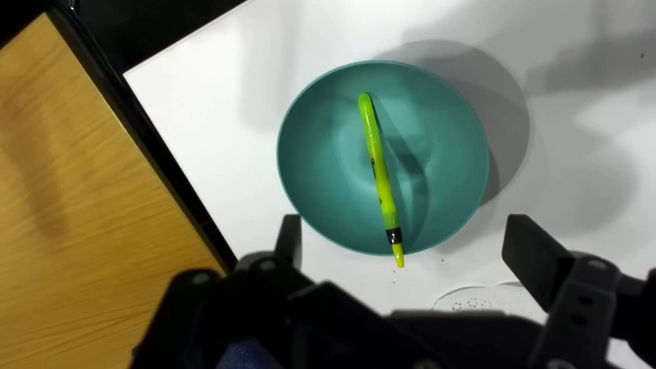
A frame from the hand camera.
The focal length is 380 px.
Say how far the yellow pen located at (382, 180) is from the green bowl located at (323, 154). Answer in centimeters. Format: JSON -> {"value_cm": 6.4}
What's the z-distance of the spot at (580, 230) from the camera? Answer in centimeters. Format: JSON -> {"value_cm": 36.2}
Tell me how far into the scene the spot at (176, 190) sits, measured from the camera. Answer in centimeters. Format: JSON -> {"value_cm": 44.7}
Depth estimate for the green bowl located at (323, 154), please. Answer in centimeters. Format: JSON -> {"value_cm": 37.0}
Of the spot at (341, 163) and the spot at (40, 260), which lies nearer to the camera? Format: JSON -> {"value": "spot at (341, 163)"}
